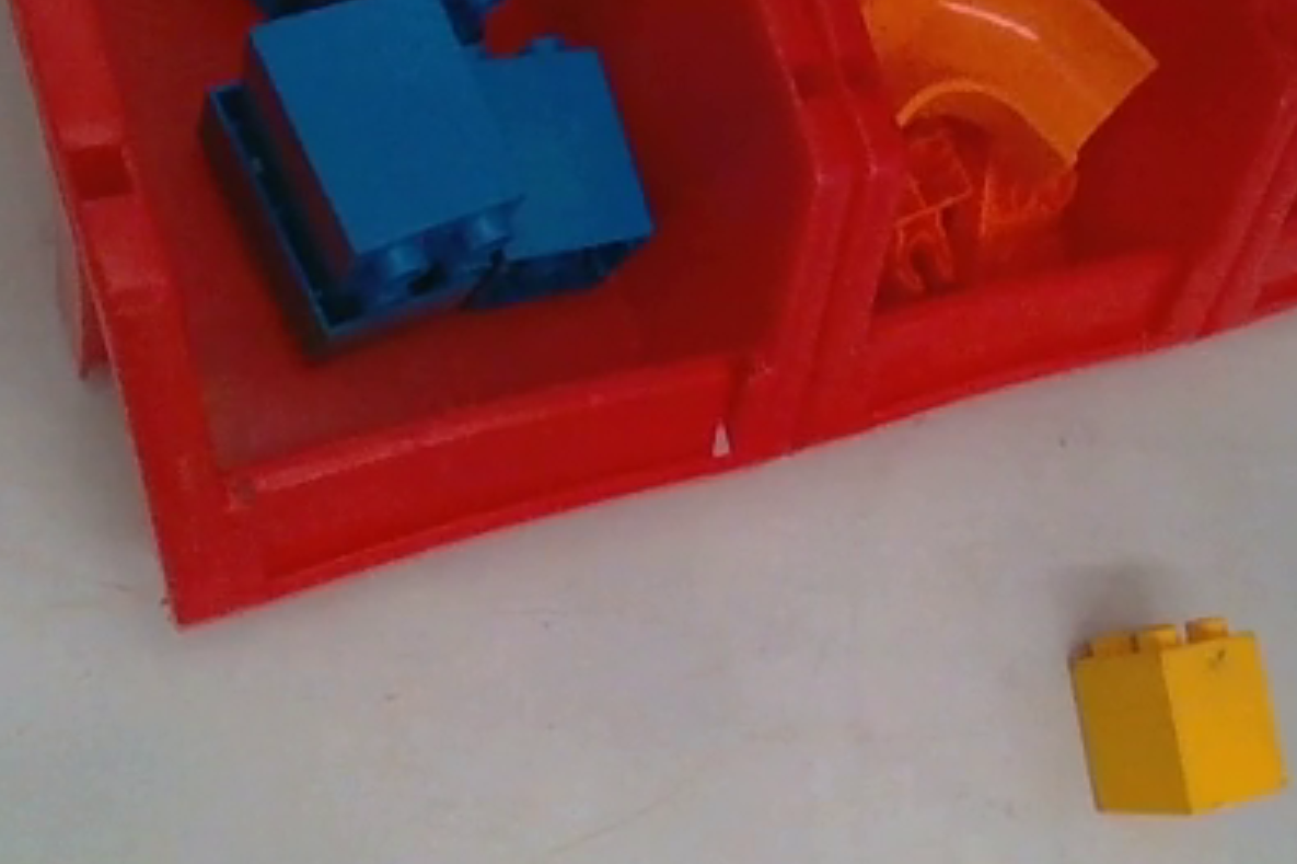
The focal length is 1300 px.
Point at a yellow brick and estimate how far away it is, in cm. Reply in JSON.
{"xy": [1180, 737], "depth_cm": 29.4}
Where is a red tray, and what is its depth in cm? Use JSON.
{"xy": [1239, 146], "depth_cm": 28.1}
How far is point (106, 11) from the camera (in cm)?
24.1
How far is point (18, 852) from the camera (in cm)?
21.7
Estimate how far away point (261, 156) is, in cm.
22.4
